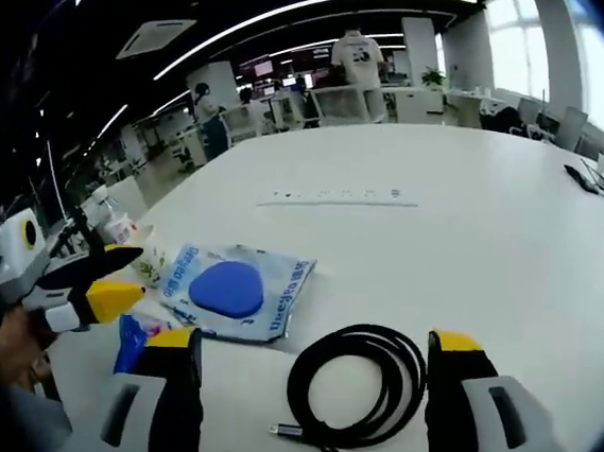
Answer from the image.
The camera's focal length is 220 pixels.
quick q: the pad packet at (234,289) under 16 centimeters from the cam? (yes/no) No
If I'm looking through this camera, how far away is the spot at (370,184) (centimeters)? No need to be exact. 40 centimeters
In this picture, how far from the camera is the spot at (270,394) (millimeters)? 154 millimeters
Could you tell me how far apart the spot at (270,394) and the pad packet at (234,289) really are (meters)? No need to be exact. 0.13 meters
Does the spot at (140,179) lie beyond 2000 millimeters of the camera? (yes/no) Yes
